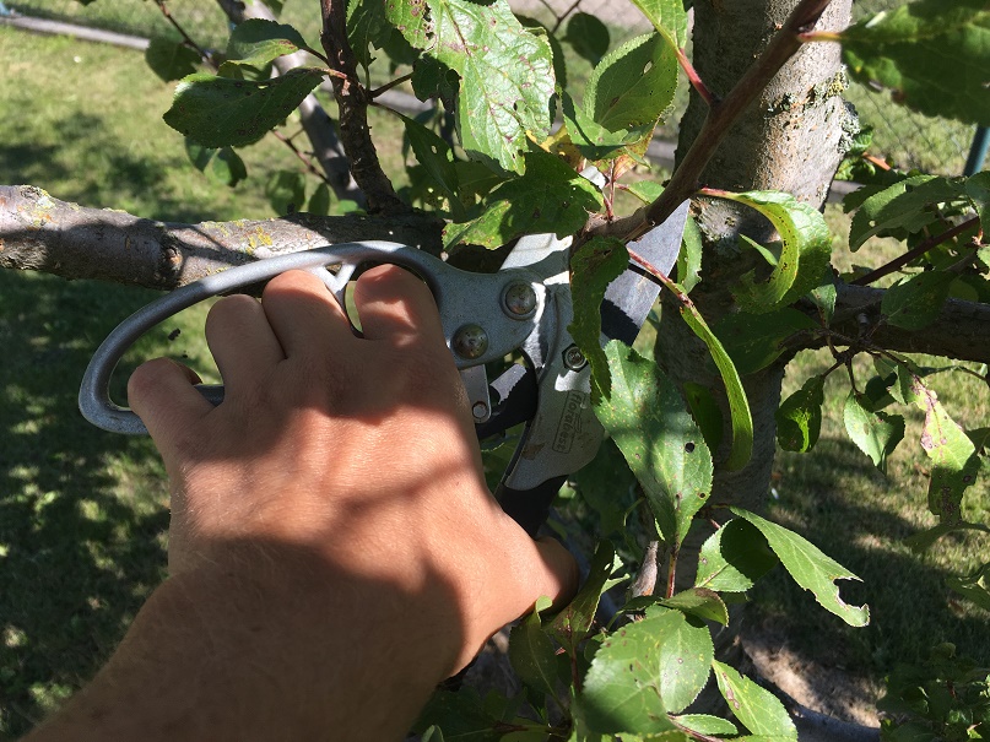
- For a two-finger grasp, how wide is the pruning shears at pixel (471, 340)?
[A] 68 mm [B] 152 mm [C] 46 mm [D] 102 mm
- [A]
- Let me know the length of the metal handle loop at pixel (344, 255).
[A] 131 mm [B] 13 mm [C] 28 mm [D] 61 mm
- [A]
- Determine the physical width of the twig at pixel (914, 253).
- 3 mm
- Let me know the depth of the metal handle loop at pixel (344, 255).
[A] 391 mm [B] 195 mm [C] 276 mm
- [A]
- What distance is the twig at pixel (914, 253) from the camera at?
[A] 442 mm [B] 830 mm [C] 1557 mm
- [A]
